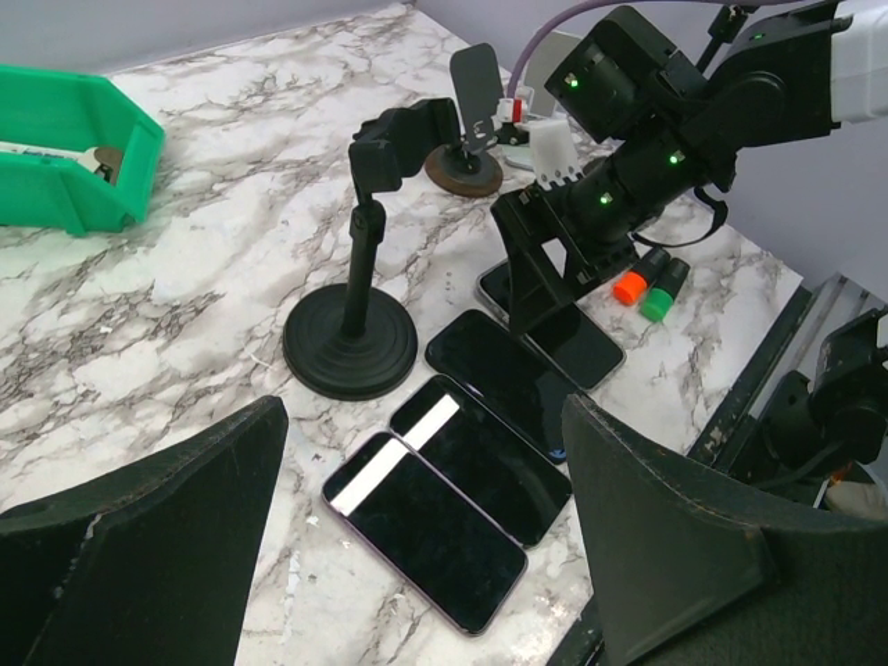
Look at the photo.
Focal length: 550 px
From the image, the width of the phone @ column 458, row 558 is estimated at 6.7 cm.
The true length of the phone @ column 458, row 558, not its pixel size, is 14.4 cm.
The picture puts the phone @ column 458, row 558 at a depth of 37.5 cm.
